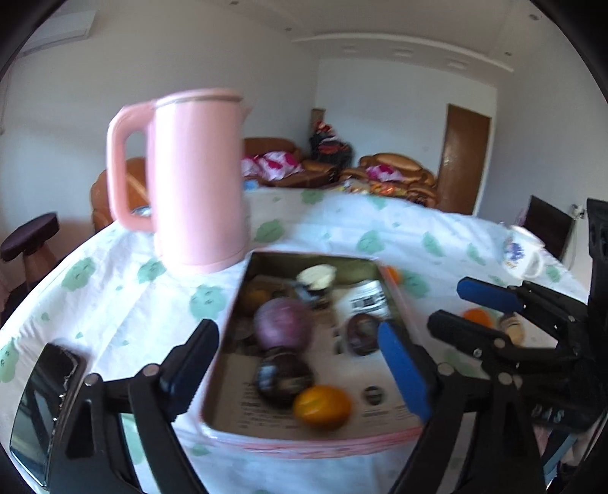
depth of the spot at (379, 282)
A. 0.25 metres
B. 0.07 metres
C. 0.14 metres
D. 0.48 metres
A
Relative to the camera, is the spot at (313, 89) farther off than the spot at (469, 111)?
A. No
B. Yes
B
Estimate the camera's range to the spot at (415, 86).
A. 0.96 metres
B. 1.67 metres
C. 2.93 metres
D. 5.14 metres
C
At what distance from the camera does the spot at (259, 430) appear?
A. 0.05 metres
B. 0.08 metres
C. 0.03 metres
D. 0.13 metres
D
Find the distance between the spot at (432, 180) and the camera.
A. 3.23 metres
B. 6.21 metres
A
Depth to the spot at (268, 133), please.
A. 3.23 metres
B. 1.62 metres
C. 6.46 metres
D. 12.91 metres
A
